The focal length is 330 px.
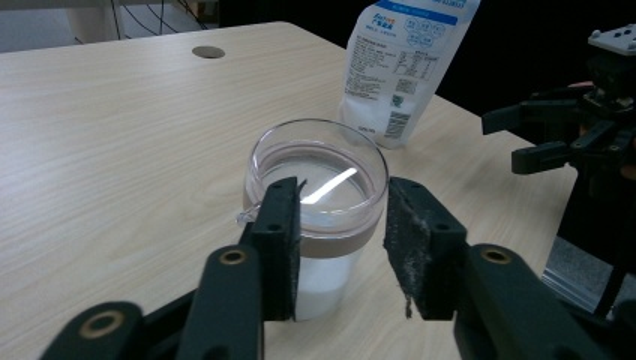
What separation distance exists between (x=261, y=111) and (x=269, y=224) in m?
0.346

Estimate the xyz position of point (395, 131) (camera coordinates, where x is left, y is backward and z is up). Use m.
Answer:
(-0.089, -0.375, 0.057)

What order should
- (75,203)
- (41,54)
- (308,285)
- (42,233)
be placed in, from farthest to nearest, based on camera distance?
(41,54), (75,203), (42,233), (308,285)

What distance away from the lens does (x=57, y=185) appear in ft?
0.855

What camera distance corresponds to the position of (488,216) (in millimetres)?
337

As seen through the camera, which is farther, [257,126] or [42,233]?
[257,126]

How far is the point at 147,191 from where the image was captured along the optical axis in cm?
27.5

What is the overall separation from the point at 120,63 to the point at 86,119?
0.136 metres

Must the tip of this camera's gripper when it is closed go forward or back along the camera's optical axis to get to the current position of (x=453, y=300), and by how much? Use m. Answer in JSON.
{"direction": "back", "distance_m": 0.035}

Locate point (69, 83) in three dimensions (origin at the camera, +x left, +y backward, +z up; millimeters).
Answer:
(284, -370, 111)

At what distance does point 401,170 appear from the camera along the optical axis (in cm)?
36.9

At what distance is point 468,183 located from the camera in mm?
375

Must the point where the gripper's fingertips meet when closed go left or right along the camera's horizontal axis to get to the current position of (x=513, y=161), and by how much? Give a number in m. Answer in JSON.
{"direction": "right", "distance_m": 0.167}

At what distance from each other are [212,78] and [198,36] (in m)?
0.153

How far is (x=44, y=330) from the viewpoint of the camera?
18.5cm

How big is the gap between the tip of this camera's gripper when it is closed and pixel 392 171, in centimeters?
26.2

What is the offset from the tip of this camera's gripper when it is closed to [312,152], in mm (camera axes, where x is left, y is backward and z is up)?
(13, -90, 25)

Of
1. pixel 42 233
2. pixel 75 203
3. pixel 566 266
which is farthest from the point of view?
pixel 566 266

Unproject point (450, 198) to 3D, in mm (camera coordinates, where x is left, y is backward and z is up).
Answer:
(-142, -347, -20)

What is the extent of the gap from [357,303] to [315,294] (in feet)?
0.176

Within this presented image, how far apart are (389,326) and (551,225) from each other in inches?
9.38

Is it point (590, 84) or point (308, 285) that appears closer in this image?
point (308, 285)

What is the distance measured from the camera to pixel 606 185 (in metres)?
0.322

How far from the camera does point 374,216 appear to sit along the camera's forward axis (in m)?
0.172

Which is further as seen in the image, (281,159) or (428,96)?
(428,96)

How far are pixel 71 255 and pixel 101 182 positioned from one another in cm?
7.4

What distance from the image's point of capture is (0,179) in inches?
10.01
